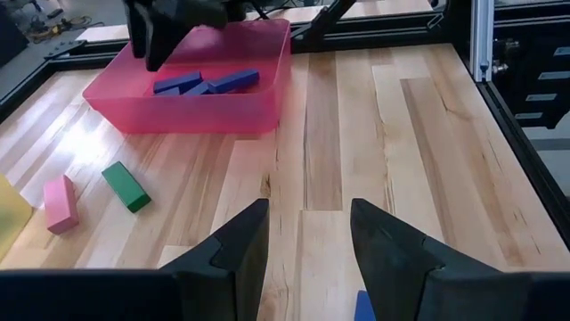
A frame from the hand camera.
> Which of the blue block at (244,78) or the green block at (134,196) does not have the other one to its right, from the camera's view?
the blue block
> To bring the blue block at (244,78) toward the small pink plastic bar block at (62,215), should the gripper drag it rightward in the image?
no
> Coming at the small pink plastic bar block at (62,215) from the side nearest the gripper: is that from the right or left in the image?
right
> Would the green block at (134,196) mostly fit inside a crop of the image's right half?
no
